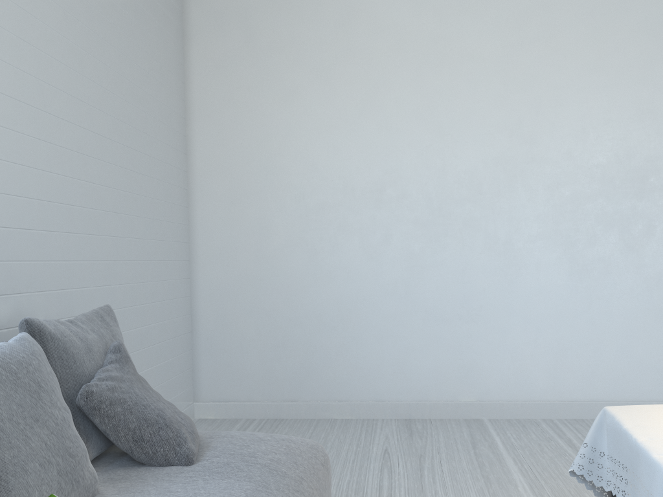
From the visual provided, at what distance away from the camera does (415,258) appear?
4584mm

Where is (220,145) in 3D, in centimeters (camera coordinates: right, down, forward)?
(-92, -94, 476)

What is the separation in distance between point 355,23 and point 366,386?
9.62ft

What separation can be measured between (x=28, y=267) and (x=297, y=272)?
7.57 ft

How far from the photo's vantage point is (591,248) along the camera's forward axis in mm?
4437

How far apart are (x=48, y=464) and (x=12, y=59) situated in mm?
1893

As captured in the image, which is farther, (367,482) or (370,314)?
(370,314)

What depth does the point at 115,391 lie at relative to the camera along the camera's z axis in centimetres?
215

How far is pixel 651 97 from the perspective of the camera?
439cm

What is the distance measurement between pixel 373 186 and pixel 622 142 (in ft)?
6.34

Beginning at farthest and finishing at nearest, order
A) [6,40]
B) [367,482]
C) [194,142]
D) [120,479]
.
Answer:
[194,142], [367,482], [6,40], [120,479]

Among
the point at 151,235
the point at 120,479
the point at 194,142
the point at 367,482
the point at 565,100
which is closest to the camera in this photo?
the point at 120,479

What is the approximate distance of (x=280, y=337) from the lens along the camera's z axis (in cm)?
470

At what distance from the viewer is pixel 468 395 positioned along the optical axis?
454cm

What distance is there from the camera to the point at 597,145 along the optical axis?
4433mm

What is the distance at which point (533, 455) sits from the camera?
363 centimetres

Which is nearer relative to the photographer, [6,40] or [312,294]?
[6,40]

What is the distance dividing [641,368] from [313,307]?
258 cm

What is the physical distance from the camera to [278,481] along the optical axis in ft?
6.78

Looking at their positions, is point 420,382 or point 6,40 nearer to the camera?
point 6,40

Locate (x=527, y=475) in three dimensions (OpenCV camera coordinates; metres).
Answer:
(1.13, 1.25, 3.31)

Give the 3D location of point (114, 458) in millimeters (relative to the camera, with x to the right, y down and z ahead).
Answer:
(-845, 777, 2234)

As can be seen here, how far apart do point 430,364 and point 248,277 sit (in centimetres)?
163
